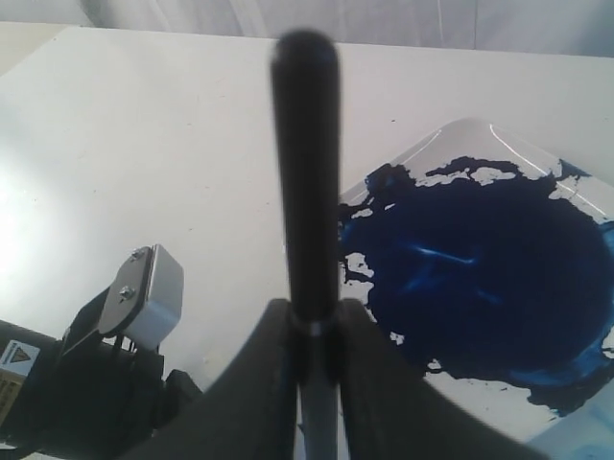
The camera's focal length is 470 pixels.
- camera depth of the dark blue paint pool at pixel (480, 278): 36.7 cm
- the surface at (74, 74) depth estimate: 85.9 cm
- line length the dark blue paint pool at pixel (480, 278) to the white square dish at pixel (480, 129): 16.3 cm
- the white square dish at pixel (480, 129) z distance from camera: 46.0 cm
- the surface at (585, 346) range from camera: 31.2 cm
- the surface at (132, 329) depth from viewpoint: 24.2 cm
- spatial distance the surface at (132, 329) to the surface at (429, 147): 33.1 cm
